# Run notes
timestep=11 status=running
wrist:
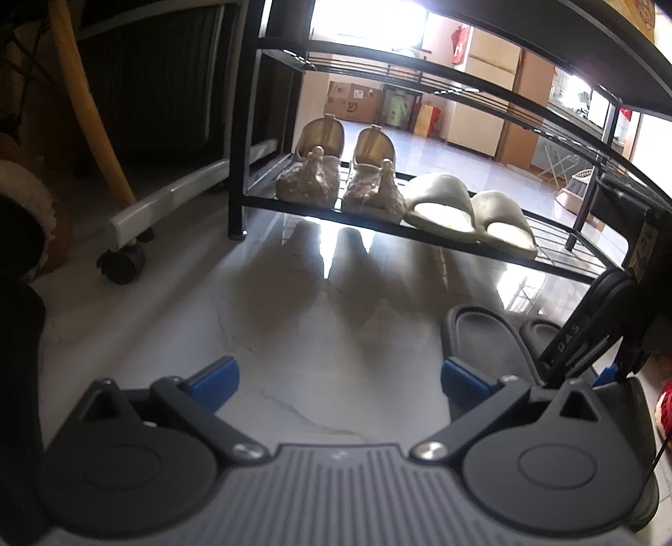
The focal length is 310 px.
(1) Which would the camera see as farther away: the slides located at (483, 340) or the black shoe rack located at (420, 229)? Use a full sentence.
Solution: Between the slides located at (483, 340) and the black shoe rack located at (420, 229), the more distant from the lens is the black shoe rack.
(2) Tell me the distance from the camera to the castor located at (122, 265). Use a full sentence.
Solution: The distance between the lens and the castor located at (122, 265) is 26.8 centimeters.
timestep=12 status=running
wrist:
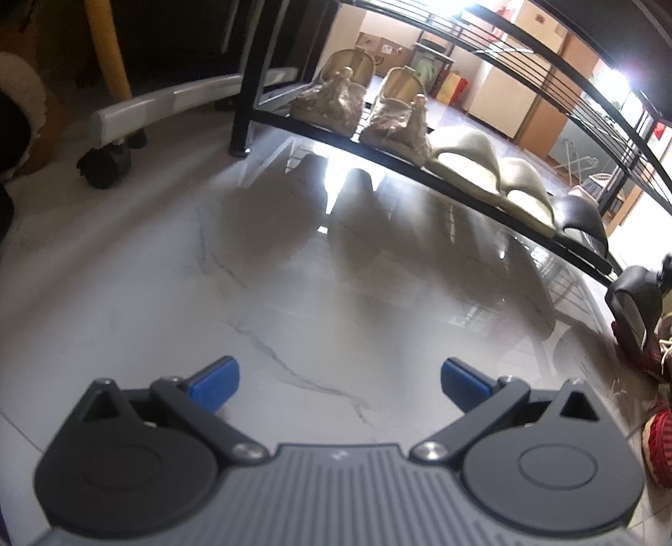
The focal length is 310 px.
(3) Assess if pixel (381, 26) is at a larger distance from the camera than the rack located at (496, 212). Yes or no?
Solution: Yes.
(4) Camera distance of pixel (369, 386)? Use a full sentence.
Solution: The estimated depth of pixel (369, 386) from the camera is 18.1 centimeters.
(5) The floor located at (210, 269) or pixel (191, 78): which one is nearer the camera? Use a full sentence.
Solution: When the floor located at (210, 269) and pixel (191, 78) are compared by distance to the camera, the closer is the floor located at (210, 269).
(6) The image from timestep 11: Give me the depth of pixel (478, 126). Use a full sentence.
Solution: Seen from the camera, pixel (478, 126) lies at a depth of 214.4 centimeters.
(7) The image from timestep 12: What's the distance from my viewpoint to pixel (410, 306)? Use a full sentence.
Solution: Along the camera's viewing axis, pixel (410, 306) is 24.2 centimeters out.
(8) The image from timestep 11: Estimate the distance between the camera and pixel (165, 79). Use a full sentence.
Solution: Pixel (165, 79) sits 39.2 centimeters from the camera.
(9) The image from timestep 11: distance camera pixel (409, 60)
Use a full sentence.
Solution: From the lens, pixel (409, 60) is about 26.0 centimeters away.
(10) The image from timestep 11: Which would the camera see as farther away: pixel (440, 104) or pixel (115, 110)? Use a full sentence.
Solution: Of pixel (440, 104) and pixel (115, 110), the more distant from the viewpoint is pixel (440, 104).
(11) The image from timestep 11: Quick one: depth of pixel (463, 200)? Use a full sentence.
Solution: Pixel (463, 200) appears at a camera distance of 38.8 centimeters.
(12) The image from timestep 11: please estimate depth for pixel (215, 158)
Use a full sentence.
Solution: From where the picture was taken, pixel (215, 158) is about 47.0 centimeters away.
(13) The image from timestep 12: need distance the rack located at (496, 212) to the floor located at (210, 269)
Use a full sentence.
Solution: The real-world distance between the rack located at (496, 212) and the floor located at (210, 269) is approximately 31.4 centimeters.
